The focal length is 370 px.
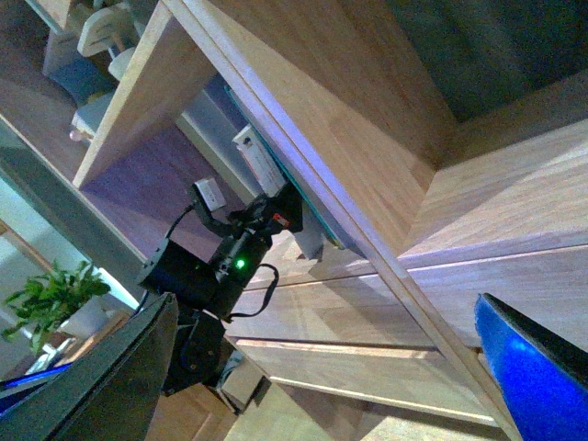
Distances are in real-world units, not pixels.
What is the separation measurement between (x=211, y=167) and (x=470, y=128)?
0.692 meters

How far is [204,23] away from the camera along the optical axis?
322 millimetres

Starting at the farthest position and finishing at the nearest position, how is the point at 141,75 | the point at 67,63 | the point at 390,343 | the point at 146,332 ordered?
the point at 67,63 → the point at 390,343 → the point at 141,75 → the point at 146,332

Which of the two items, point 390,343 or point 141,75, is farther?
point 390,343

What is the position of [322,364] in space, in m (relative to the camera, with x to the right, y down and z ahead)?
(0.056, 0.275, 0.718)

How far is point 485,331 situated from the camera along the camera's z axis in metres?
0.097

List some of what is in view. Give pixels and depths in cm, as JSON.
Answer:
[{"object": "potted plant", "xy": [55, 299], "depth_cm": 150.9}]

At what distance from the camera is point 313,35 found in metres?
0.396

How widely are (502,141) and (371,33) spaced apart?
0.216 meters

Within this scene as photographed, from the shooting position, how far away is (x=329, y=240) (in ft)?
1.797

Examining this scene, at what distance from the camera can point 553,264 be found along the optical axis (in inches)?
11.69

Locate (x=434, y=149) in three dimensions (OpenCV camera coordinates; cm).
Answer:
(19.7, -10.6, 51.3)

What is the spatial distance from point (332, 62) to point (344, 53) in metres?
0.030

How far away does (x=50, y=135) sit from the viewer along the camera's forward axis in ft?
2.558

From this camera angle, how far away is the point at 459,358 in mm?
459

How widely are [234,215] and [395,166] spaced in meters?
0.214

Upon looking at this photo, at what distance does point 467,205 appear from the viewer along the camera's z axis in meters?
0.390

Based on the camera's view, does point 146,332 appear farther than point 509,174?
No
